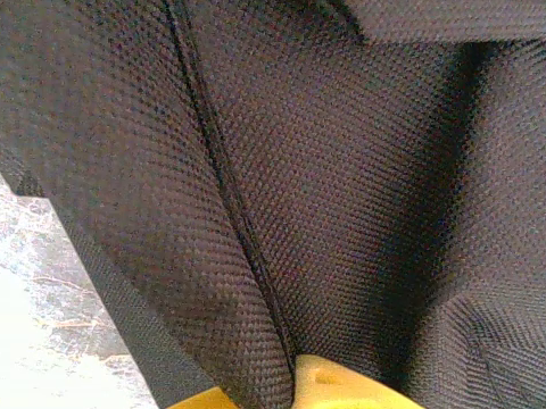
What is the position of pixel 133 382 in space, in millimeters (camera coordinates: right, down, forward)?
(-62, 79, 195)

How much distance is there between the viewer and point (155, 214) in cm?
6.5

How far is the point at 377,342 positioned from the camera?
0.119 m

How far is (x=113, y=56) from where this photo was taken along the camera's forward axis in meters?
0.063

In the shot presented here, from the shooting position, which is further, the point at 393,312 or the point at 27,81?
the point at 393,312

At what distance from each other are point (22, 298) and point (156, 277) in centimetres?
12.0

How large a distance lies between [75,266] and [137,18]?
0.398 feet

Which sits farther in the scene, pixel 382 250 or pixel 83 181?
pixel 382 250

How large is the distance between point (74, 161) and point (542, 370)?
0.451 feet

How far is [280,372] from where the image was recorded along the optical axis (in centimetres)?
7.7

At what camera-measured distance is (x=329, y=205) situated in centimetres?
10.4

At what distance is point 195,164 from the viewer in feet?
0.238

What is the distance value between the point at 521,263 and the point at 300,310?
63 mm

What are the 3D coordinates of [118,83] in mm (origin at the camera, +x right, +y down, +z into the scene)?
(-22, -17, 63)

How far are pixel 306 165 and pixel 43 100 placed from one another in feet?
0.180

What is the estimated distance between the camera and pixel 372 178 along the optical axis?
108mm

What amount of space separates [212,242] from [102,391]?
15.5 centimetres

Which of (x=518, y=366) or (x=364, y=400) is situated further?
(x=518, y=366)

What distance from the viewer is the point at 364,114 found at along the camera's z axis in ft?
0.342

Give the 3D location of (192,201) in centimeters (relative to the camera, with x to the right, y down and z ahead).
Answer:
(-1.2, 0.0, 7.0)

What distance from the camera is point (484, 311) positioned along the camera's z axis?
0.119 m

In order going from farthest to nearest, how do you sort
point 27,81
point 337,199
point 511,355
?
point 511,355 → point 337,199 → point 27,81

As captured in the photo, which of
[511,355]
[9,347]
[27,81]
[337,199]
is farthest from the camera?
[9,347]
